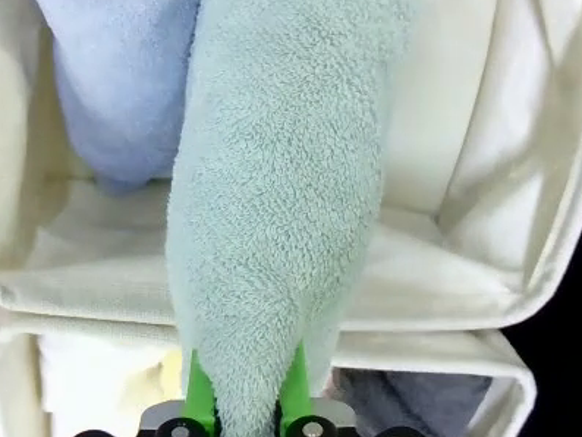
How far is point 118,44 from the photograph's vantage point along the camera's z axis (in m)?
0.19

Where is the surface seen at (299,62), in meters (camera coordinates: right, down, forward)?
(0.003, -0.041, 0.135)

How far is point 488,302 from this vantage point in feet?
0.82

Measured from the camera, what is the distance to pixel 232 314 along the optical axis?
127 millimetres

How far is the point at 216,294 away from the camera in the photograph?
130mm

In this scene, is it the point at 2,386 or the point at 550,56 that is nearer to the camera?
the point at 2,386

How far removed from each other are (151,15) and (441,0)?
7.09 inches

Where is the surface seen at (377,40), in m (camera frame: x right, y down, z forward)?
(0.024, -0.049, 0.140)

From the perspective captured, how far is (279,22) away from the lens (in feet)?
0.44

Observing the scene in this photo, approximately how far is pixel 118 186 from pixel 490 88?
22.6cm

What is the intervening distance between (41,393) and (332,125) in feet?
0.81

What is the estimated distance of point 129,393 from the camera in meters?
0.29

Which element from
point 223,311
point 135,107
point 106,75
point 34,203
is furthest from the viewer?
point 34,203

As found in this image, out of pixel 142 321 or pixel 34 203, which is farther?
pixel 34 203

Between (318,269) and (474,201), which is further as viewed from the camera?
(474,201)

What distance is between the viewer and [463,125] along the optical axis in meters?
0.32

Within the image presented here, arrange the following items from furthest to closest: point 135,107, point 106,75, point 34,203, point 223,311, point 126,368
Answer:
point 126,368
point 34,203
point 135,107
point 106,75
point 223,311

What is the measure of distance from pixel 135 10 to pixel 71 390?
21.5 cm

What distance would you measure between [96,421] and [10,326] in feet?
0.38

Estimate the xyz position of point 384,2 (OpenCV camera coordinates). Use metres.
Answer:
(0.027, -0.060, 0.139)

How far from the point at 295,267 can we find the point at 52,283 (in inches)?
5.14

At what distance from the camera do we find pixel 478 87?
1.004 feet

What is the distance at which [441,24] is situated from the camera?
28.8cm
